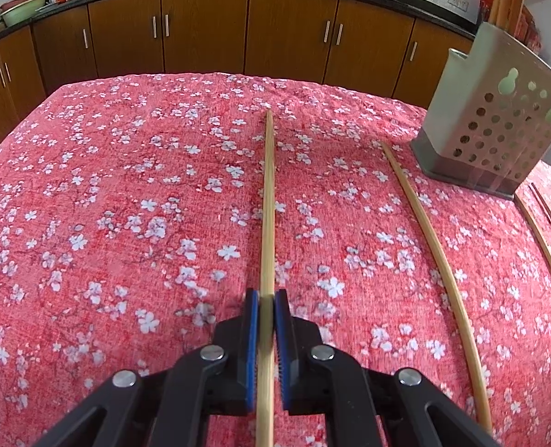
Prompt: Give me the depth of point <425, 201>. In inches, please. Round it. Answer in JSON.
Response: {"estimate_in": 8}

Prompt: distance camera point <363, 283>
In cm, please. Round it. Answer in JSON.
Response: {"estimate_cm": 14}

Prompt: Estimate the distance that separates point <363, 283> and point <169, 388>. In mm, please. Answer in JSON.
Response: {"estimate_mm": 111}

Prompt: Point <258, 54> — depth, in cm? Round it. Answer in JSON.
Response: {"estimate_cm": 110}

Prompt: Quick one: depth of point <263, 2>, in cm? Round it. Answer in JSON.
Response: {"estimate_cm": 91}

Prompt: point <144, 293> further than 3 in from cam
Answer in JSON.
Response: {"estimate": true}

